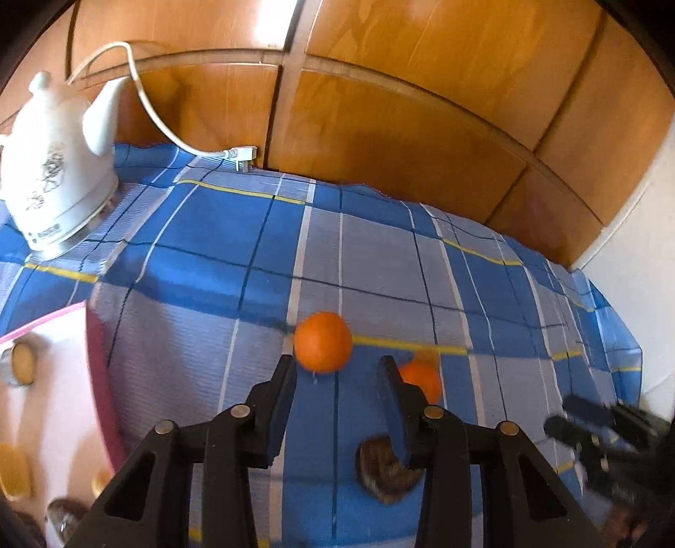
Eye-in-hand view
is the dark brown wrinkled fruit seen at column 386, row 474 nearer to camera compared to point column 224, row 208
yep
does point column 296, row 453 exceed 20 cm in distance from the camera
nope
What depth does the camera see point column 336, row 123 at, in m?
about 0.277 m
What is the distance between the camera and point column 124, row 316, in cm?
about 14.4 cm
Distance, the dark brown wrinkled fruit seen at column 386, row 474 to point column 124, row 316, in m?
about 0.209 m
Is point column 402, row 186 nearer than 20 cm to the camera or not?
nope
